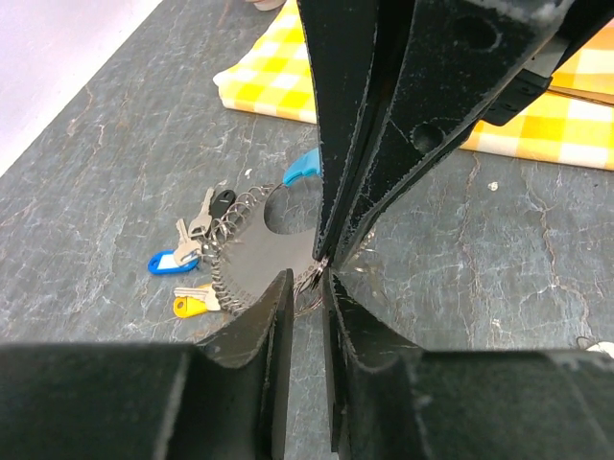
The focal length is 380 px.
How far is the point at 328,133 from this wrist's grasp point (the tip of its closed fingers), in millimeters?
62

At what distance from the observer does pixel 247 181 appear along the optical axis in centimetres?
33.6

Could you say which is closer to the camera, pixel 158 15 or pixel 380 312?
pixel 380 312

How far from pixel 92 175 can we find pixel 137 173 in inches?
2.54

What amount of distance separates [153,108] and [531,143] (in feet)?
1.295

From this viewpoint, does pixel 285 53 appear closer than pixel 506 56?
No

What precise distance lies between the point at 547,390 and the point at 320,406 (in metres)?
0.215

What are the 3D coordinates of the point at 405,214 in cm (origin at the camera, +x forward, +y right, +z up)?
(27.3, 6.7, 1.2)

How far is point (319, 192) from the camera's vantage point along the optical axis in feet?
1.004

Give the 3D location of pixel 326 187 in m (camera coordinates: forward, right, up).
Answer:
(0.125, 0.005, 0.015)

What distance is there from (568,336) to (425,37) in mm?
203

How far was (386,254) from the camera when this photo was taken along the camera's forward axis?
0.858 ft

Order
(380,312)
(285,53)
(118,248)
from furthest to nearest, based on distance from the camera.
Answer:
1. (285,53)
2. (118,248)
3. (380,312)

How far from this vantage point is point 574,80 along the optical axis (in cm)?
28.0

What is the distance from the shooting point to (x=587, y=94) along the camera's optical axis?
0.888 feet

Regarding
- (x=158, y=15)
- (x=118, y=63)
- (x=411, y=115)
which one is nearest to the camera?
(x=411, y=115)

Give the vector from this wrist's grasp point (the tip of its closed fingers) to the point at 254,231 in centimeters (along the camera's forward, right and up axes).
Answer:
(13.9, -4.2, 1.9)

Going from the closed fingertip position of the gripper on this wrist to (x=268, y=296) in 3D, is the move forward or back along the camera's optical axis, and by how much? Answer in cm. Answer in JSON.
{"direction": "back", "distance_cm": 3.3}

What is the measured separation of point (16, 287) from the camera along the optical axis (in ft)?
1.180

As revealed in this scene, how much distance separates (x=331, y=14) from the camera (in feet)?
0.259

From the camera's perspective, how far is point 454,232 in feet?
0.836

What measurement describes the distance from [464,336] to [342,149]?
6.35 inches

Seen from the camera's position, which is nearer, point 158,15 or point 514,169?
point 514,169

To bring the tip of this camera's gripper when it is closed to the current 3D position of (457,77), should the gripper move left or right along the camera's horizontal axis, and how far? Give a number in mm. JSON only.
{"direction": "right", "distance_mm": 30}

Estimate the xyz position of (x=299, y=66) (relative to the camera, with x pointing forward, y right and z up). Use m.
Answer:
(0.386, -0.013, 0.170)

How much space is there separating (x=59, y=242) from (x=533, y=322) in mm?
414

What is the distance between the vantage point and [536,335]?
210mm
